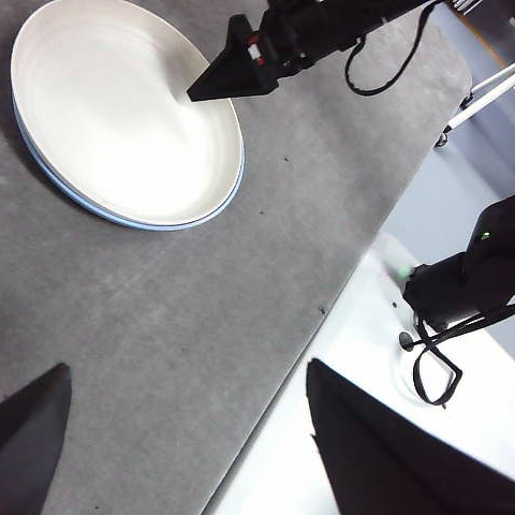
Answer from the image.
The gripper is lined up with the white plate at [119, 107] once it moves 0.06 m left and 0.05 m up.
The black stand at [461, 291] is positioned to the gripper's right.
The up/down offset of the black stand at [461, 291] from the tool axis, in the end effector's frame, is 0.11 m down.
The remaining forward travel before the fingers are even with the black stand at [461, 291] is 0.30 m.
